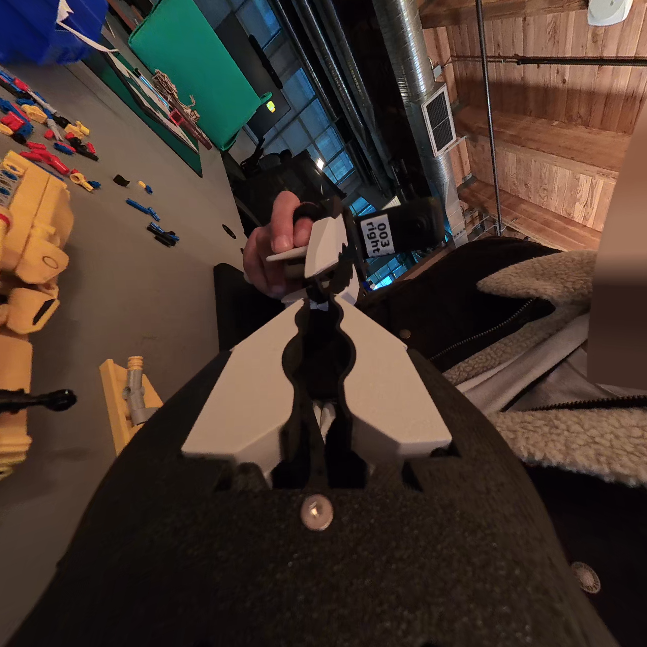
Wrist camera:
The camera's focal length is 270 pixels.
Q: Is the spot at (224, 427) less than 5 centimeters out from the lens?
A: no
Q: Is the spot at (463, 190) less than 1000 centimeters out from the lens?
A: yes
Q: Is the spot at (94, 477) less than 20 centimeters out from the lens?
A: yes
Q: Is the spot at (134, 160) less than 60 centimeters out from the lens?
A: yes
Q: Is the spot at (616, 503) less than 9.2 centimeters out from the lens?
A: no
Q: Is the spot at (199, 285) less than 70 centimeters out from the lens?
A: yes
